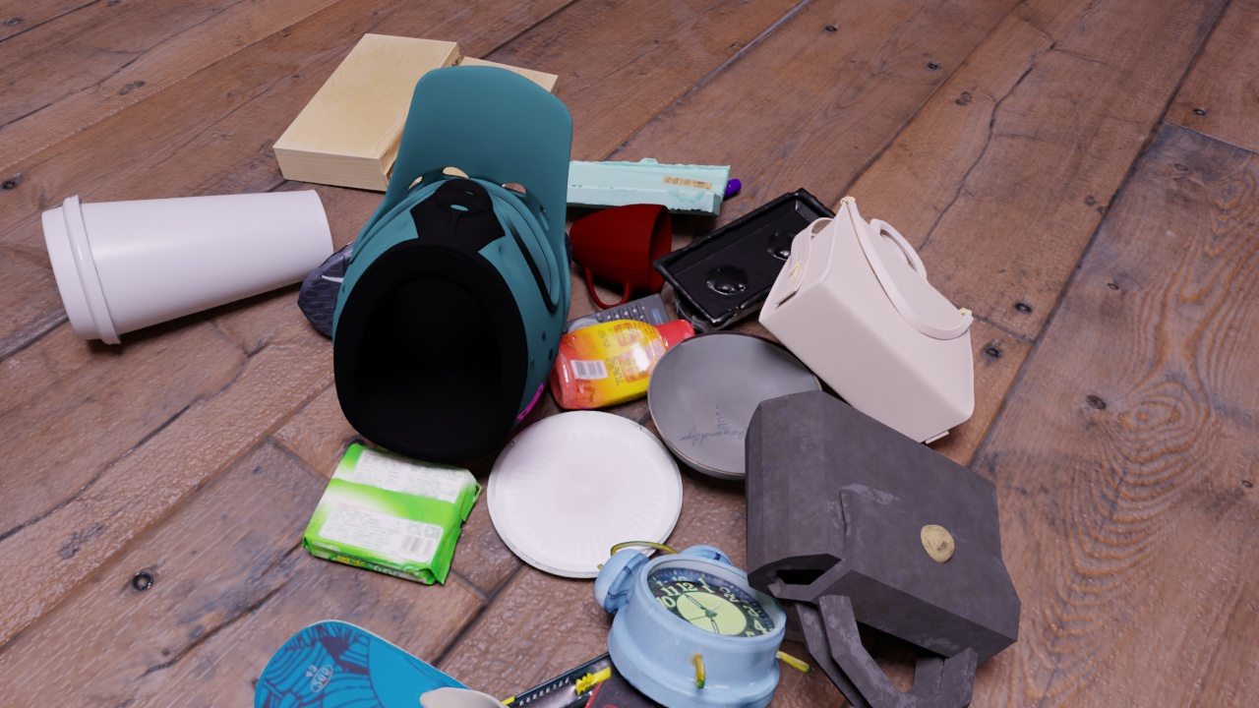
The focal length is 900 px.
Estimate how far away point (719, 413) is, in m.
0.730
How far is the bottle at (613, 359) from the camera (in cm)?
79.7
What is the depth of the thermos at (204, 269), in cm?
82.4
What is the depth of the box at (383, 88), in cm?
103.9
